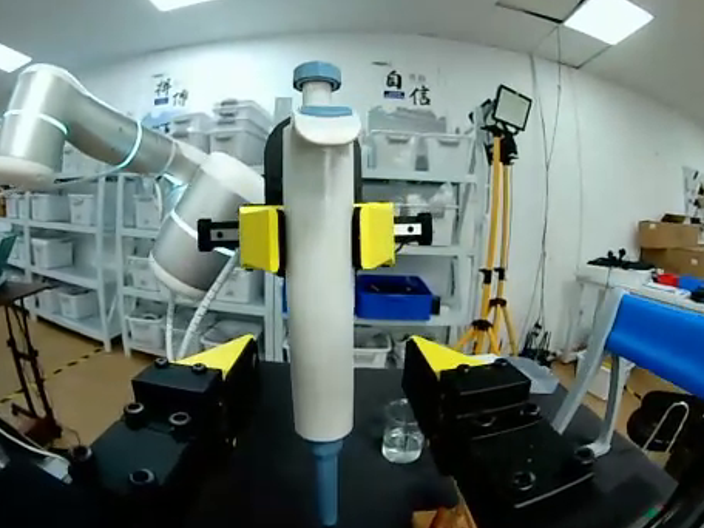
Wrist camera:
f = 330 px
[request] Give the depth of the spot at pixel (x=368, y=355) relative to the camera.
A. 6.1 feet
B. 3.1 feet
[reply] A
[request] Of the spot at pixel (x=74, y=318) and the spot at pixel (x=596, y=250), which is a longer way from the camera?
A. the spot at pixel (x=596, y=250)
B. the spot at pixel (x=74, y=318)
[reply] A
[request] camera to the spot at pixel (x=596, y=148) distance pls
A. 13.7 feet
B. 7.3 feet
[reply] B
